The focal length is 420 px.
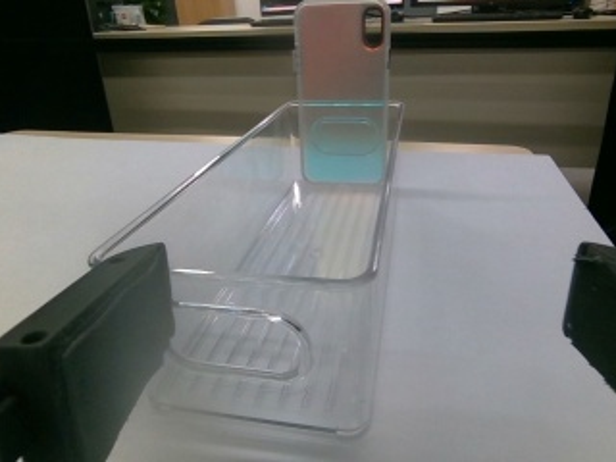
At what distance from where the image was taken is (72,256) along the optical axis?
29.5 centimetres

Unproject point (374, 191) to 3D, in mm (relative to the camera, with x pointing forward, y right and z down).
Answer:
(352, 57, -33)

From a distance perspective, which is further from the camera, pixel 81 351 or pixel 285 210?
pixel 285 210

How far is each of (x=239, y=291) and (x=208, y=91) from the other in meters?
1.621

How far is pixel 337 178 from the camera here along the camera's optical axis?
14.69 inches

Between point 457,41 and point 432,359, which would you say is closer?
point 432,359

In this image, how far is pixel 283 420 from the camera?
170 millimetres

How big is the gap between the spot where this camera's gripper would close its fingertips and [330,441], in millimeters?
89

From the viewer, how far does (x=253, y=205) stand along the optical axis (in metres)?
0.287

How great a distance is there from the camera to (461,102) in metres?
1.445

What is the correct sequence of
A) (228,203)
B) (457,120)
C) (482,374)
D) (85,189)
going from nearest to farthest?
(482,374) < (228,203) < (85,189) < (457,120)

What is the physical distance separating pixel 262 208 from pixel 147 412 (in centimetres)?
16.0

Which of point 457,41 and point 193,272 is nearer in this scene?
point 193,272

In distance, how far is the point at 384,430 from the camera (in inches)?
6.40

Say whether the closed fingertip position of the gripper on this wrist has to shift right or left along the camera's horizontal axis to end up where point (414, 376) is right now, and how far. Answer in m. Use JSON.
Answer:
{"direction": "right", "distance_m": 0.033}

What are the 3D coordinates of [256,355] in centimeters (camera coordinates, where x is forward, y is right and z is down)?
(19.0, -2.3, 5.6)

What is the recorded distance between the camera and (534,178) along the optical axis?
36.4cm

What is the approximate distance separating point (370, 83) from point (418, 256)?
151 mm

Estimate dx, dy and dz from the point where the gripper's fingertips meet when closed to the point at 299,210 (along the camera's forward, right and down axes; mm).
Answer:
(221, -21, -22)

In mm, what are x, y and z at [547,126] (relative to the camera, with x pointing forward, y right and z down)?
(1417, 841, -369)

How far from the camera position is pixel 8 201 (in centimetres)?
38.8

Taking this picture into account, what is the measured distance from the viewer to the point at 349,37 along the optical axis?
31.9 cm

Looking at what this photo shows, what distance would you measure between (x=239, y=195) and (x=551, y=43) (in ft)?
3.394

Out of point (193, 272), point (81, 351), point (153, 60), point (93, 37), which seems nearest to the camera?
point (81, 351)

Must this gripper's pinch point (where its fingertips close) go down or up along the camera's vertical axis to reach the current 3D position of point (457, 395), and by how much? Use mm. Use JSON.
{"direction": "down", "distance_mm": 63}

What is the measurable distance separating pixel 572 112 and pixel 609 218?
1.378 feet

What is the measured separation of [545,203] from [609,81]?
4.434 ft
